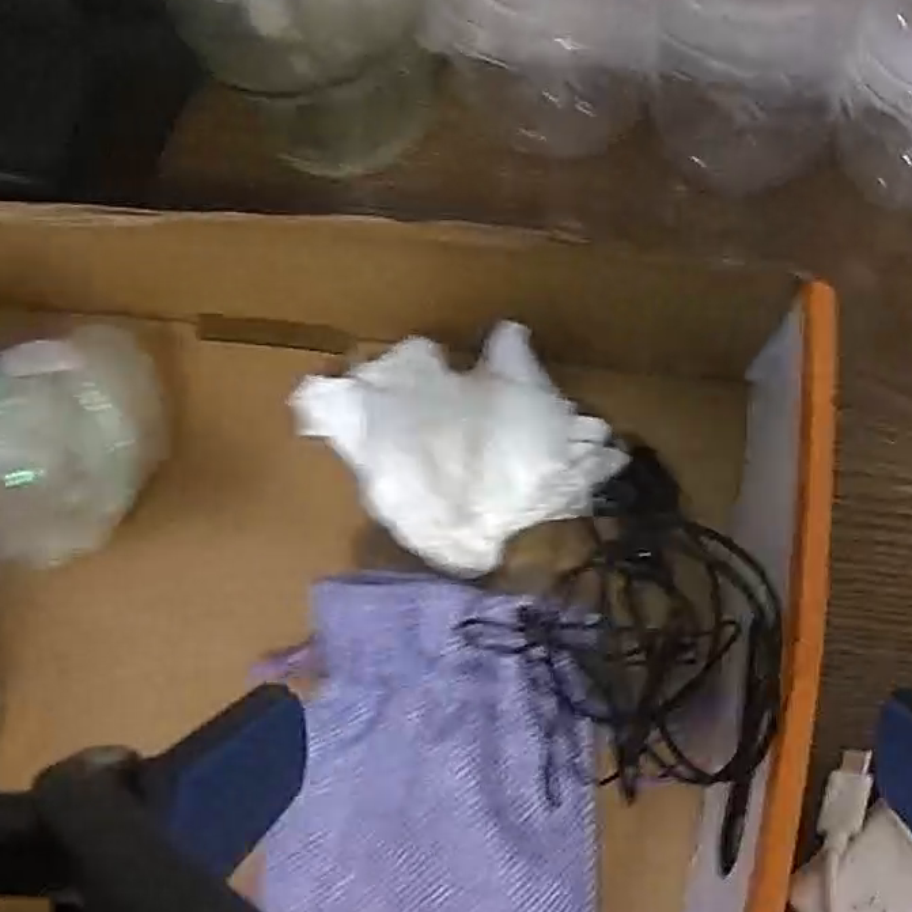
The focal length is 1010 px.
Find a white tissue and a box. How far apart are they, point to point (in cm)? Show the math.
White tissue: pixel (460, 460), depth ≈ 27.1 cm
Box: pixel (128, 644), depth ≈ 28.5 cm
Difference across the image ≈ 12.2 cm
Depth difference = 28.5 − 27.1 = 1.4 cm
Distance = √(difference across the image² + depth difference²) = √(12.2² + 1.4²) = 12.3 cm
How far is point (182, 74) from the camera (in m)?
0.33
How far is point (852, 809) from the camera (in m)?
0.25
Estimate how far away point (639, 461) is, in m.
0.29
